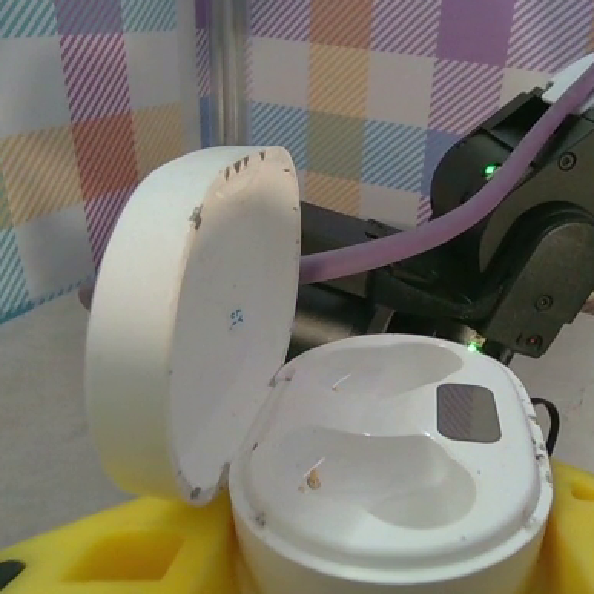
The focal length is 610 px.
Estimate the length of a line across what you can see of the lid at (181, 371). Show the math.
Real size ~ 3.9 cm
Edge pixels: (161, 495), (219, 147)
Size in the image = sqrt((219 - 161)**2 + (495 - 147)**2) = 353 px
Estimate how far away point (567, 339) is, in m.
0.642
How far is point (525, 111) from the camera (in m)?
0.250
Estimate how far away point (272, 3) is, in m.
0.796
